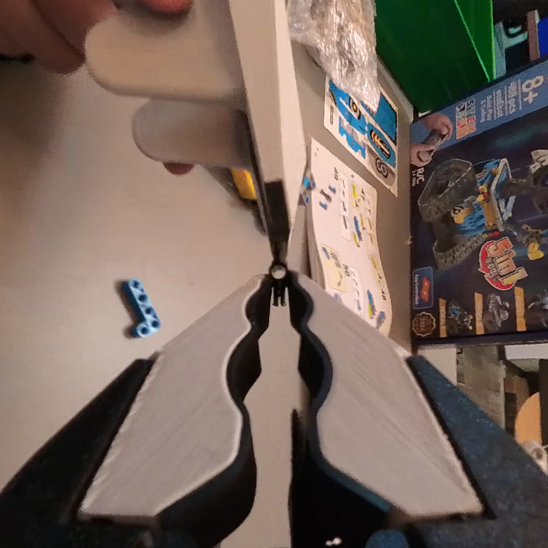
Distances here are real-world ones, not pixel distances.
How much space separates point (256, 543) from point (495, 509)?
0.26 m

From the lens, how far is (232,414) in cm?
7.8

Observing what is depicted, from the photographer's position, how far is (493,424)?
7.4 centimetres

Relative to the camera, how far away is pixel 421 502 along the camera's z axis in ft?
0.20

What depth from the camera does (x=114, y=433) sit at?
74 mm

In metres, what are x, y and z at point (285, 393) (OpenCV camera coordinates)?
(0.009, 0.097, 0.317)

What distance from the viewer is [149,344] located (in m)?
0.23

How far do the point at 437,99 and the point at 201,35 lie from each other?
569 mm

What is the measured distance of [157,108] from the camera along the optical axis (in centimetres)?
17.3

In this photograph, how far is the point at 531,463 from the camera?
66 mm

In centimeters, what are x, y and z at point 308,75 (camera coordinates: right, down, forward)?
(3.3, -18.5, 41.5)

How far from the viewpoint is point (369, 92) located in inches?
16.78

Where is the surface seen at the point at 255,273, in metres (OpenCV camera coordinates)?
(-0.014, 0.002, 0.312)

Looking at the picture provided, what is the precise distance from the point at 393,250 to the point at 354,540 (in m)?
0.47

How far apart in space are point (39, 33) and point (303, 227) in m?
0.24

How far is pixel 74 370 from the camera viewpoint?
201 millimetres
